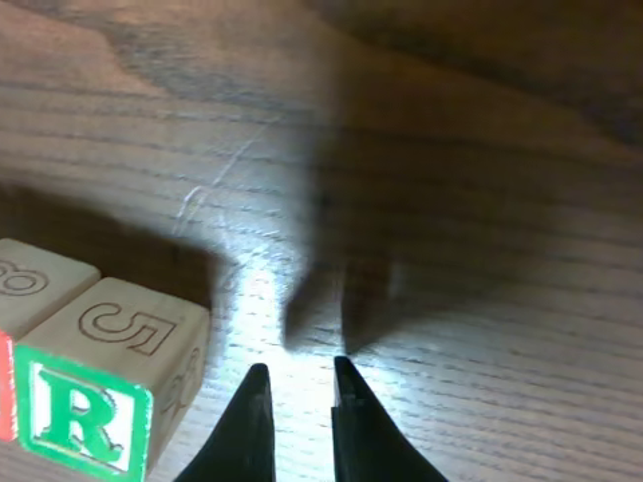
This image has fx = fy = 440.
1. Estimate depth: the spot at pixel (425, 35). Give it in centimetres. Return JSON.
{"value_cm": 7.8}
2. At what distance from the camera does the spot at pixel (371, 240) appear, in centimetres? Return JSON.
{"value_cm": 9.3}
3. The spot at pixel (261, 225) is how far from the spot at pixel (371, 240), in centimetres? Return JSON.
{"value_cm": 2.4}
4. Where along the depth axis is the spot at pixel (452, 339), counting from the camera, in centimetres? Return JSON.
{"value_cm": 9.9}
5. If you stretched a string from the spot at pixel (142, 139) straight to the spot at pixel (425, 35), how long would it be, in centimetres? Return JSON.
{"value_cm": 6.1}
